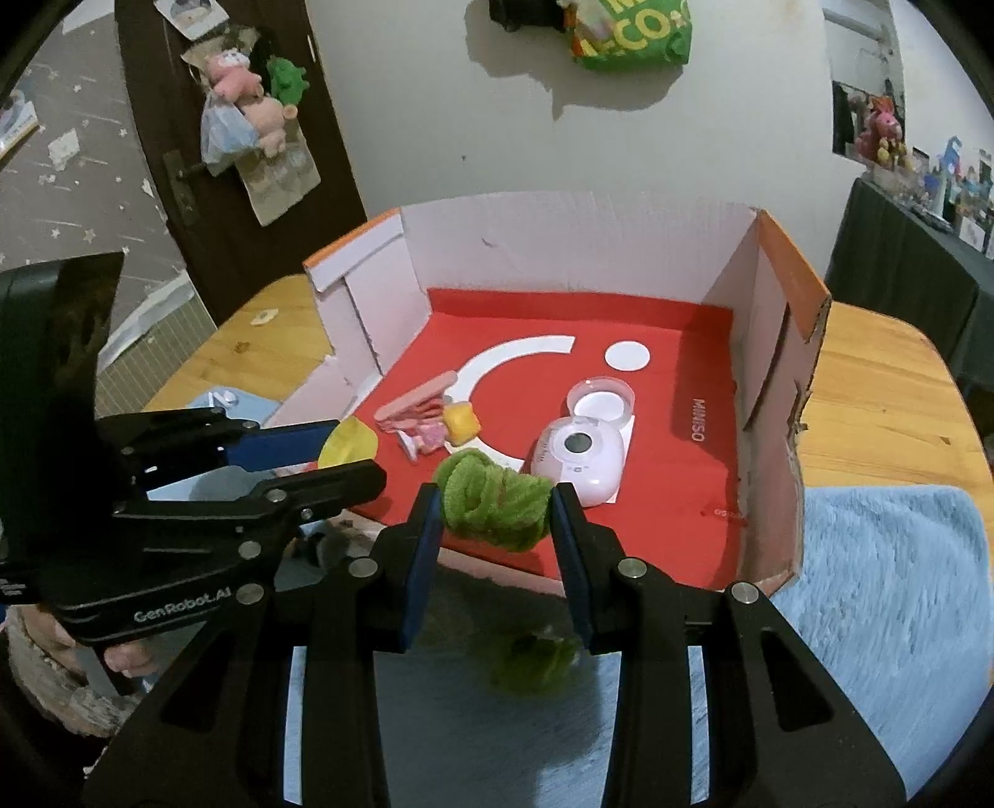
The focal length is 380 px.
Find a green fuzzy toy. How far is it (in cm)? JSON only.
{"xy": [491, 503], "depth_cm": 11.3}
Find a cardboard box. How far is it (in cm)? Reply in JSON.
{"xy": [433, 284], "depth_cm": 32.9}
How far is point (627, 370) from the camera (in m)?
0.253
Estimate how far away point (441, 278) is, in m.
0.321
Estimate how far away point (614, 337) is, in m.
0.278
